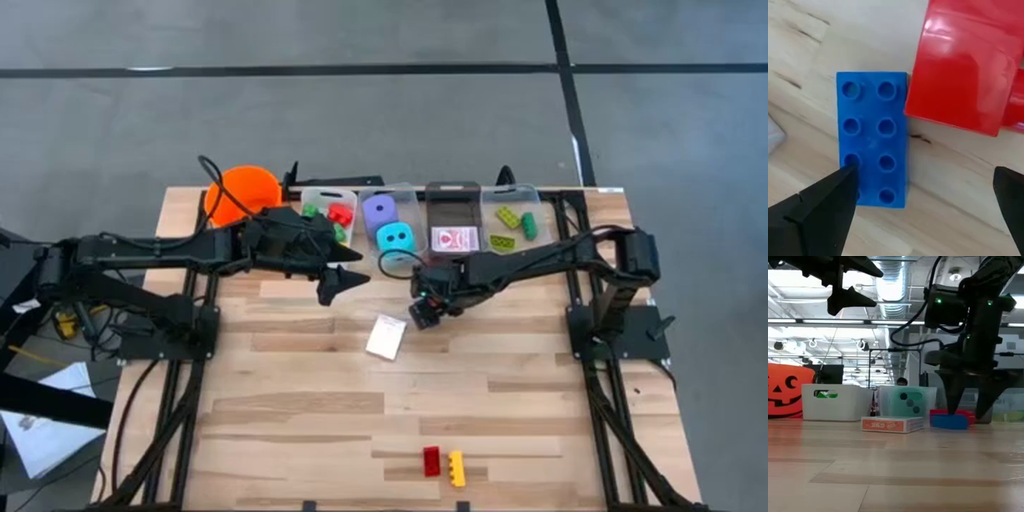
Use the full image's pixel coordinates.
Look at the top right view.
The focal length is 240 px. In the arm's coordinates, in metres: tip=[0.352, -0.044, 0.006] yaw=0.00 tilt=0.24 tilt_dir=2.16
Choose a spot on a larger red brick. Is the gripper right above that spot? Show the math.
Larger red brick: at (985, 63)
Spot straight below the gripper: (928, 163)
Offset right in the picture ≈ 0.020 m
Offset up in the picture ≈ 0.047 m
Picture right, in the arm's axes = (cos(yaw), sin(yaw)) = (cos(0.00), sin(0.00)) = (1.000, 0.000)
Picture up, in the arm's axes = (-sin(yaw), cos(yaw)) = (0.000, 1.000)
Move = offset right × picture right + offset up × picture up = 0.020 × (1.000, 0.000) + 0.047 × (0.000, 1.000) = (0.020, 0.047) m
Goal = tip + move = (0.352, -0.044) + (0.020, 0.047) = (0.372, 0.003) m
Length of the move = √(0.020² + 0.047²) = 0.051 m
Lined up (within 0.02 m)? 0.051 ≥ 0.02, so no
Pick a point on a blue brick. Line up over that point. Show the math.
Blue brick: at (873, 144)
Spot straight below the gripper: (928, 163)
Offset right in the picture ≈ -0.024 m
Offset up in the picture ≈ 0.014 m
Picture right, in the arm's axes = (cos(yaw), sin(yaw)) = (cos(0.00), sin(0.00)) = (1.000, 0.000)
Picture up, in the arm's axes = (-sin(yaw), cos(yaw)) = (0.000, 1.000)
Move = offset right × picture right + offset up × picture up = -0.024 × (1.000, 0.000) + 0.014 × (0.000, 1.000) = (-0.024, 0.014) m
Goal = tip + move = (0.352, -0.044) + (-0.024, 0.014) = (0.328, -0.030) m
Length of the move = √((-0.024)² + 0.014²) = 0.028 m
Lined up before moving (within 0.02 m)? 0.028 ≥ 0.02, so no
